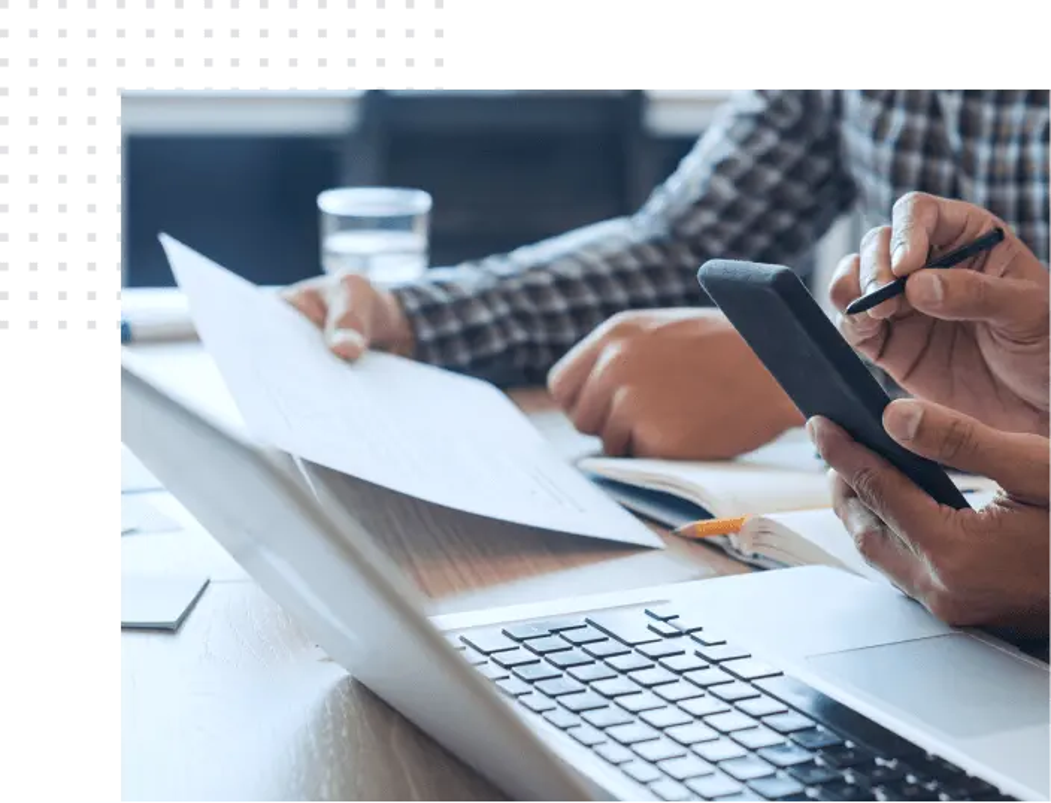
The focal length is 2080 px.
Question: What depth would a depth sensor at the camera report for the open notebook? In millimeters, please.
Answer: 1076 mm

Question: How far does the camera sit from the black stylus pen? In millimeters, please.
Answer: 994 mm

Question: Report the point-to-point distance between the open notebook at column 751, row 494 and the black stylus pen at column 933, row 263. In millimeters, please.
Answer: 161 mm

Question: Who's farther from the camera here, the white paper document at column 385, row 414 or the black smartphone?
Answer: The white paper document

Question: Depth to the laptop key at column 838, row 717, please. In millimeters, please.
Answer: 821 mm

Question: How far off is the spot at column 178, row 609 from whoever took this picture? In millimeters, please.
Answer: 959 mm

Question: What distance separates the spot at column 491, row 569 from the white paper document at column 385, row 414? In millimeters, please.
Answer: 182 mm

